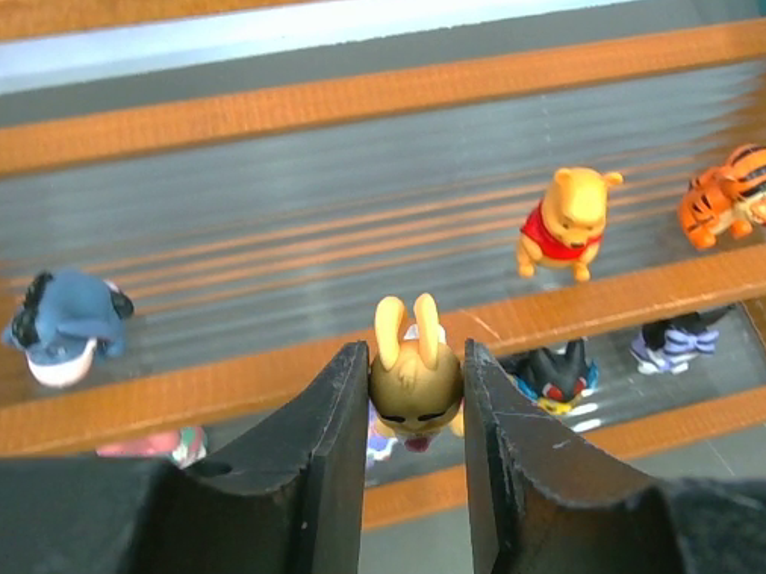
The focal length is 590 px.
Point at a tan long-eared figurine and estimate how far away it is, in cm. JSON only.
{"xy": [415, 373], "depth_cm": 13.3}
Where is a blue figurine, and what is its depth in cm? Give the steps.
Location: (67, 324)
Opposite edges: (40, 381), (98, 277)
Size in pixels = √((98 - 40)² + (381 - 277)²) = 119 px
Real size ≈ 4.0 cm
Distance from the camera = focal length × real size / size in pixels = 590 × 4.0 / 119 = 19.8 cm
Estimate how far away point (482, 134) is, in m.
0.278
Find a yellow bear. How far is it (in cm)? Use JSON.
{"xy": [568, 221], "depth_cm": 21.0}
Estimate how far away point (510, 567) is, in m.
0.066
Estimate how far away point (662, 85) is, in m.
0.297
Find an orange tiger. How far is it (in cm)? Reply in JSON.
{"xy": [734, 194], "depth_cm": 22.4}
